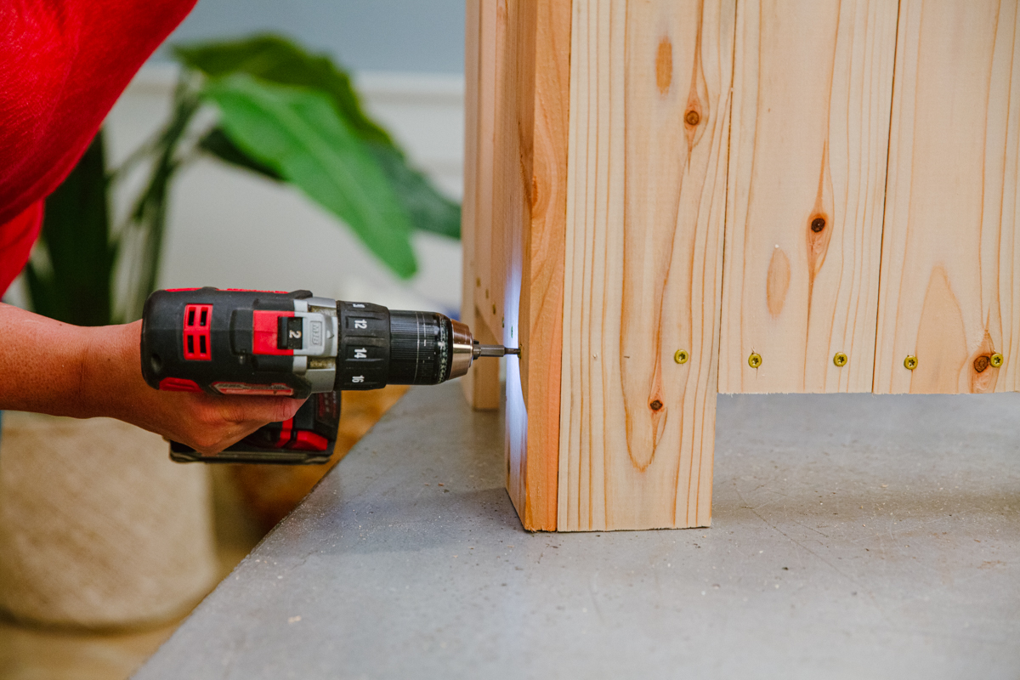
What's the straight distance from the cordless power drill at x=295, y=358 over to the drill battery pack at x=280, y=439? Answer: Approximately 9.9 cm
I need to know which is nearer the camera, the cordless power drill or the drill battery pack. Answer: The cordless power drill
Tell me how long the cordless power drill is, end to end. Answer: Approximately 19.0 cm
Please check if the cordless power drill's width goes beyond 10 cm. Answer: No
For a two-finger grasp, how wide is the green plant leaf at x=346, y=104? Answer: Approximately 14.7 cm
